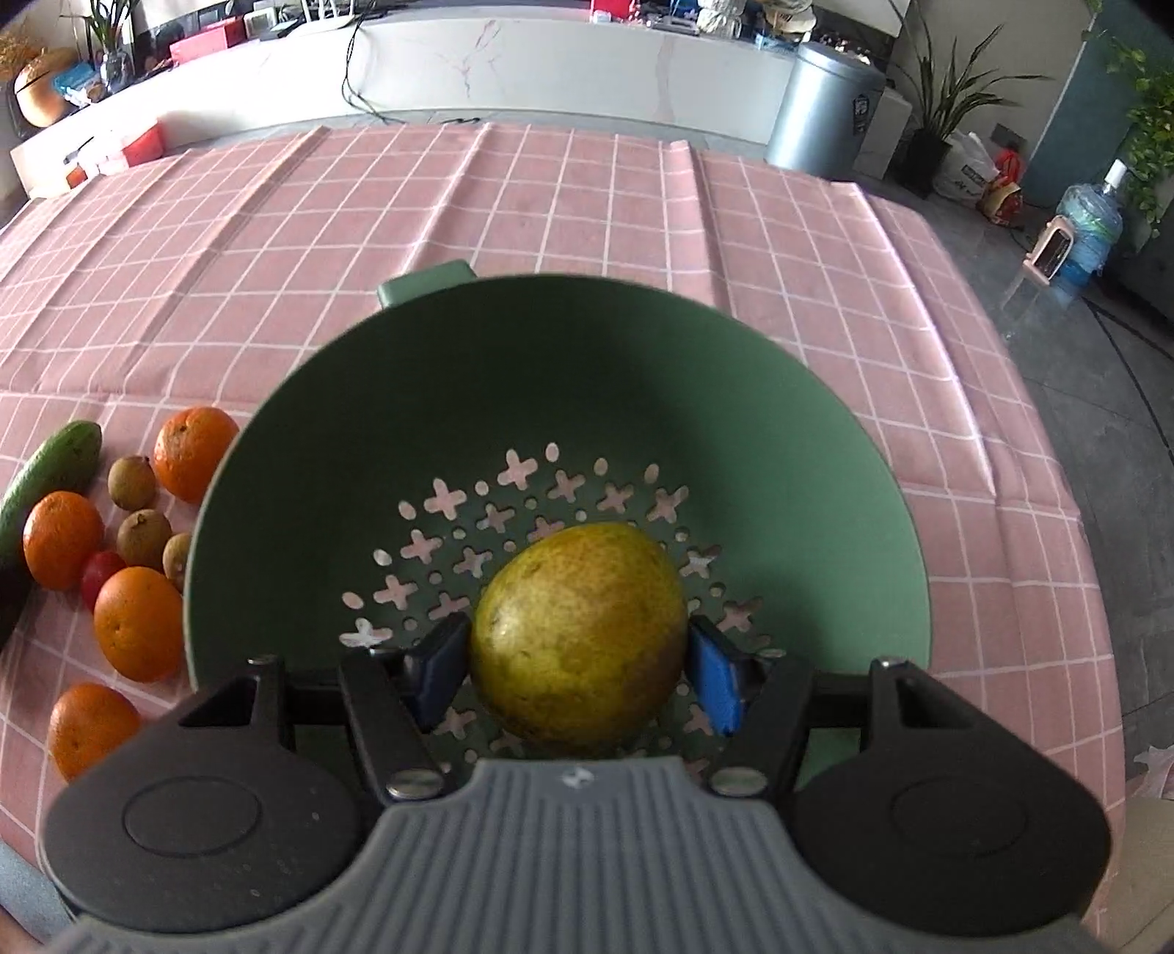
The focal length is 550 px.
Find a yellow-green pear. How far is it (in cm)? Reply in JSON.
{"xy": [579, 643], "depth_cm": 11.7}
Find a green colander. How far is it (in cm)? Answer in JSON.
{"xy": [513, 366], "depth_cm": 19.2}
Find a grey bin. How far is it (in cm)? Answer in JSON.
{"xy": [825, 110], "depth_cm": 104.0}
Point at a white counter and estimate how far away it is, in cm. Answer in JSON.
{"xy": [551, 66], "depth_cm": 120.2}
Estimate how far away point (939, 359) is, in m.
0.302
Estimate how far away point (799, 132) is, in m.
1.140
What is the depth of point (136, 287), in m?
0.282
